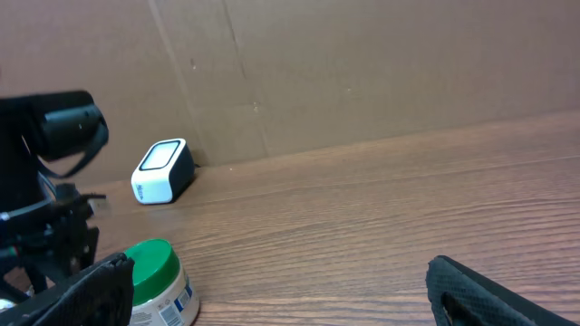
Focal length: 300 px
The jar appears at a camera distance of 27.6cm.
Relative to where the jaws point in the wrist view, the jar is 16.4cm down.
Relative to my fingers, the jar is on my left.
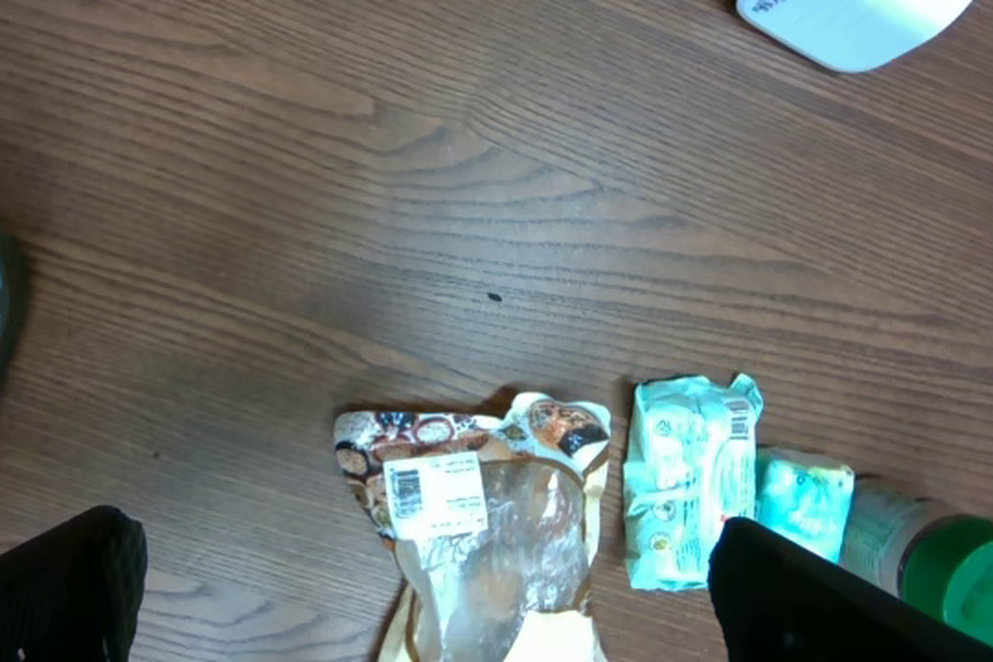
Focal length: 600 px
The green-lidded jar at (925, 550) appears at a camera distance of 30.2cm.
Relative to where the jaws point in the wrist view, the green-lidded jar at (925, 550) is 16.1cm down.
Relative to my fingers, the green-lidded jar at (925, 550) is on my right.
